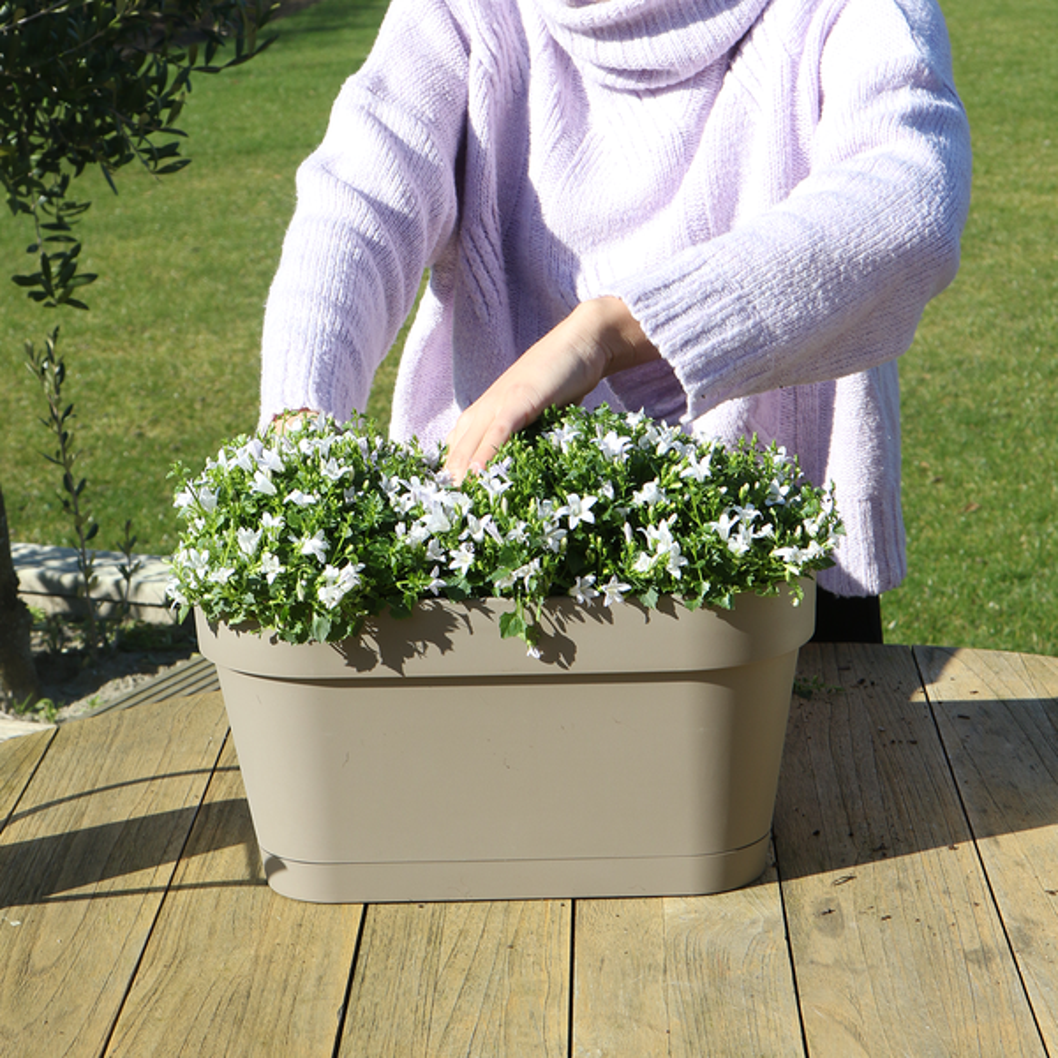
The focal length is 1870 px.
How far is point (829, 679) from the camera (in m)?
1.61
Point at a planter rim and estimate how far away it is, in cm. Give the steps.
Location: (561, 642)
Opposite edges: (207, 653), (810, 626)
Size in pixels = √((810 - 207)² + (653 - 626)²) = 604 px
Real size ≈ 38.1 cm
Distance from the camera = focal length · real size / size in pixels = 1870 · 38.1 / 604 = 118.0 cm
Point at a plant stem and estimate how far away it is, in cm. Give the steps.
Location: (69, 484)
Opposite edges: (48, 335), (94, 660)
Size in pixels = √((94 - 48)² + (660 - 335)²) = 328 px
Real size ≈ 44.5 cm
Distance from the camera = focal length · real size / size in pixels = 1870 · 44.5 / 328 = 253.7 cm
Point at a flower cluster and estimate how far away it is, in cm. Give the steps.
Location: (492, 524)
Opposite edges: (180, 540), (836, 514)
Size in pixels = √((836 - 180)² + (540 - 514)²) = 657 px
Real size ≈ 41.5 cm
Distance from the camera = focal length · real size / size in pixels = 1870 · 41.5 / 657 = 118.1 cm
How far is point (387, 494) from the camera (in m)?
1.21
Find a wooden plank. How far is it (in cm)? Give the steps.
Location: (462, 981)
Opposite edges: (350, 998), (568, 967)
Size in pixels = √((568 - 350)² + (998 - 967)²) = 220 px
Real size ≈ 14.0 cm
Distance from the camera = focal length · real size / size in pixels = 1870 · 14.0 / 220 = 119.0 cm
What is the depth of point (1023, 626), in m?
3.23
